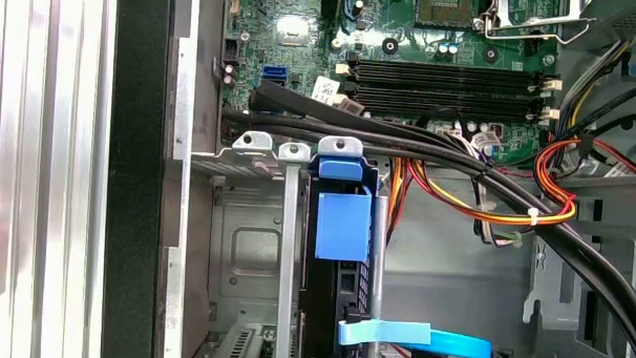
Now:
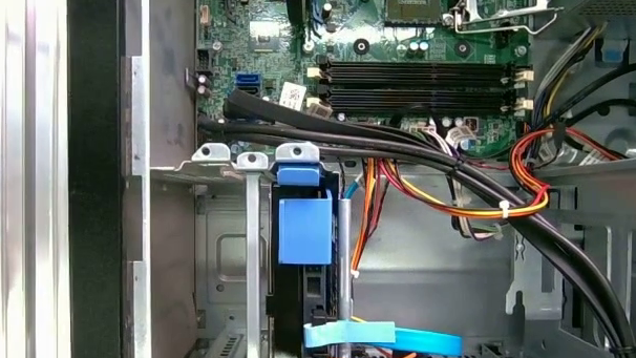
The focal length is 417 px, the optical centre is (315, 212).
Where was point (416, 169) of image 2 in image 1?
[439, 172]
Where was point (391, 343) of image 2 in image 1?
[426, 345]
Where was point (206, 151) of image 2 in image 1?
[247, 139]
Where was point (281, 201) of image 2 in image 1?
[321, 194]
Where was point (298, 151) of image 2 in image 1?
[341, 145]
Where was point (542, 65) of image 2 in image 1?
[568, 76]
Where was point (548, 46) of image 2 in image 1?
[575, 57]
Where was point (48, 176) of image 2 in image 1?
[65, 159]
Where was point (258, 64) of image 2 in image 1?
[285, 58]
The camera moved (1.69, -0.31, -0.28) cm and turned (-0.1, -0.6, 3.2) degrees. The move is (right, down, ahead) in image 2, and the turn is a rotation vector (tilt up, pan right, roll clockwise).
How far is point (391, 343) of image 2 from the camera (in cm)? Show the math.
In image 1: (426, 345)
Lens distortion: small
Corrected for the turn = (426, 345) rotated by (0.1, 0.6, -3.2) degrees = (438, 338)
Disparity in x = 438 - 391 = 47 px
Pixels from centre = 438 - 315 = 123 px
Depth = (focal length · move right - pixels from centre · move ahead) / disparity = (417 · 1.69 - 123 · (-0.28)) / 47 = (704.73 - (-34.44)) / 47 = 739.17 / 47 = 15.7 cm
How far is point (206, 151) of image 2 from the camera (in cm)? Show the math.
In image 1: (247, 139)
Lens distortion: small
Corrected for the turn = (247, 139) rotated by (0.1, 0.6, -3.2) degrees = (247, 142)
Disparity in x = 247 - 206 = 41 px
Pixels from centre = 247 - 315 = -68 px
Depth = (focal length · move right - pixels from centre · move ahead) / disparity = (417 · 1.69 - (-68) · (-0.28)) / 41 = (704.73 - 19.04) / 41 = 685.69 / 41 = 16.7 cm
